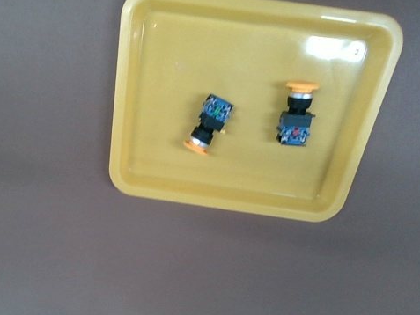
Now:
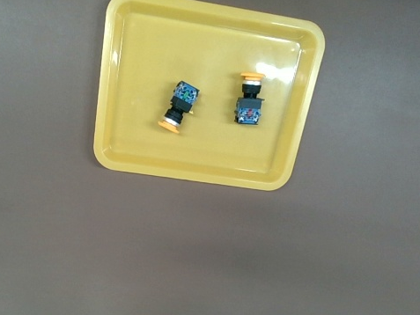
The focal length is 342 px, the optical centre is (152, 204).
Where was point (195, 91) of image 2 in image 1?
[229, 106]
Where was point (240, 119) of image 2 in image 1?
[284, 139]
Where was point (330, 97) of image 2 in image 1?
[404, 109]
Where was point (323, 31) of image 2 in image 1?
[401, 26]
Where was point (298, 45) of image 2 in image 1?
[365, 45]
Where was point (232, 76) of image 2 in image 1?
[276, 85]
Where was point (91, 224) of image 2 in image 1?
[108, 249]
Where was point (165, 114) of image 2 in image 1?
[192, 133]
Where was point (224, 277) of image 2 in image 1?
[256, 309]
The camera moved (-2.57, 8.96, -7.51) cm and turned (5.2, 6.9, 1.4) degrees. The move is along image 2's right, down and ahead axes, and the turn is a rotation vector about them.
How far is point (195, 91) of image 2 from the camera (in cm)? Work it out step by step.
In image 1: (229, 106)
Lens distortion: small
With the camera's turn undone = (229, 106) rotated by (-5.2, -6.9, -1.4) degrees = (184, 139)
Disparity in y = 139 - 91 = 48 px
Pixels from centre = 139 - 204 = -65 px
Depth = (focal length * move down - pixels from centre * move ahead) / disparity = (342 * 8.96 - (-65) * (-7.51)) / 48 = (3064.32 - 488.15) / 48 = 2576.17 / 48 = 53.7 cm
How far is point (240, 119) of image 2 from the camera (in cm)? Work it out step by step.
In image 1: (284, 139)
Lens distortion: small
With the camera's turn undone = (284, 139) rotated by (-5.2, -6.9, -1.4) degrees = (236, 170)
Disparity in y = 170 - 119 = 51 px
Pixels from centre = 170 - 204 = -34 px
Depth = (focal length * move down - pixels from centre * move ahead) / disparity = (342 * 8.96 - (-34) * (-7.51)) / 51 = (3064.32 - 255.34) / 51 = 2808.98 / 51 = 55.1 cm
